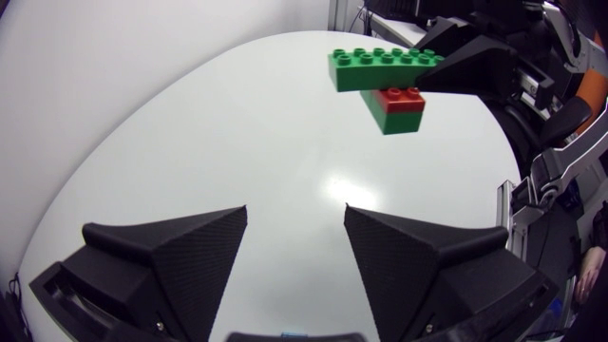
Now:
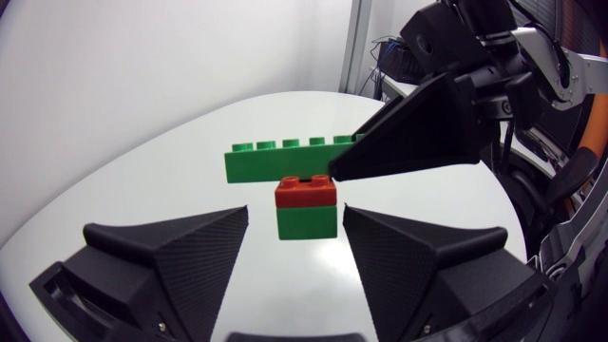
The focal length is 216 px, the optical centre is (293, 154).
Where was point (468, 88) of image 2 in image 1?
moved
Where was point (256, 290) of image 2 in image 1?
[274, 203]
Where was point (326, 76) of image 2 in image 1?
[314, 14]
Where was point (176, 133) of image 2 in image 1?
[178, 84]
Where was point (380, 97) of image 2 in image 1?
[370, 34]
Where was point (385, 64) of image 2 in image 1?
[372, 3]
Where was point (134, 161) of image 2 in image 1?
[142, 117]
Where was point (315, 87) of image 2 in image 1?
[305, 28]
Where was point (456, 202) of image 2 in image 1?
[448, 124]
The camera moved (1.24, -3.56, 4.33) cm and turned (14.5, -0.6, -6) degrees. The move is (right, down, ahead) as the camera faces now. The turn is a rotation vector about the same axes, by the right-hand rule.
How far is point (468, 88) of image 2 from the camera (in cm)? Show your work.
In image 1: it moved, so can't triangulate
Estimated depth ≈ 7.5 cm
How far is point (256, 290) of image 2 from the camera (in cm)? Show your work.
In image 1: (274, 203)
Lens distortion: too large to triangulate
Estimated depth ≈ 24.5 cm
